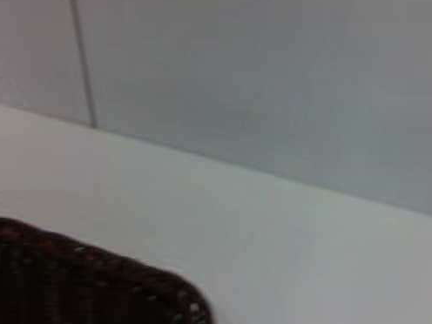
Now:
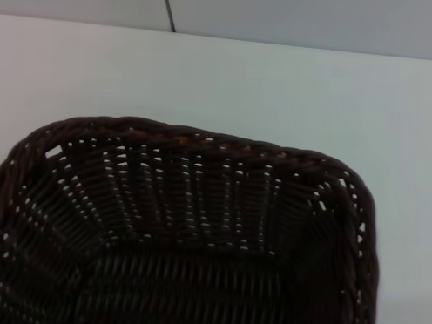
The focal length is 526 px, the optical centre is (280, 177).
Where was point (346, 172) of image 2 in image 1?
[198, 298]
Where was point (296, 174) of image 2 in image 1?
[152, 293]
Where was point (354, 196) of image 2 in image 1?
[203, 321]
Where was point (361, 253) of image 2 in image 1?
out of view
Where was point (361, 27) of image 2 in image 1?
[266, 154]
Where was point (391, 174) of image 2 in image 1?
[267, 294]
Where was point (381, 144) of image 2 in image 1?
[264, 263]
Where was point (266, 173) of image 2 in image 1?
[127, 287]
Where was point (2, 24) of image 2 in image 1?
out of view
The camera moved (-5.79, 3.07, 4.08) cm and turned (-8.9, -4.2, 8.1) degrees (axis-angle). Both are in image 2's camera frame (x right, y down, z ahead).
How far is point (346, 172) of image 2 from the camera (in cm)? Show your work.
Match in image 1: (198, 298)
Lens distortion: small
Corrected for the turn = (198, 298) rotated by (8.9, 4.2, -8.1) degrees = (250, 221)
Shift in x = 250 - 346 = -96 px
Pixels from centre = 250 - 280 = -30 px
Depth = (focal length * move right - pixels from centre * move ahead) / shift = (526 * (-5.79) - (-30) * 4.08) / (-96) = (-3045.54 - (-122.4)) / (-96) = -2923.14 / (-96) = 30.4 cm
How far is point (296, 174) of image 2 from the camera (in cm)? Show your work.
Match in image 1: (152, 293)
Lens distortion: small
Corrected for the turn = (152, 293) rotated by (8.9, 4.2, -8.1) degrees = (206, 222)
Shift in x = 206 - 296 = -90 px
Pixels from centre = 206 - 280 = -74 px
Depth = (focal length * move right - pixels from centre * move ahead) / shift = (526 * (-5.79) - (-74) * 4.08) / (-90) = (-3045.54 - (-301.92)) / (-90) = -2743.62 / (-90) = 30.5 cm
